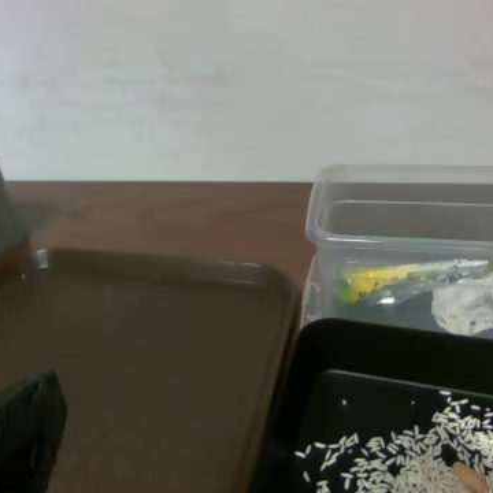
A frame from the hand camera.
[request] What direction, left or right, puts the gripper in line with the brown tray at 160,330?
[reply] left
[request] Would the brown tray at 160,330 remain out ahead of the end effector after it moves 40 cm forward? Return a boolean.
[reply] false
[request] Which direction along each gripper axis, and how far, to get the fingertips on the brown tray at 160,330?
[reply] left by 9.4 cm, down by 14.4 cm and forward by 22.9 cm
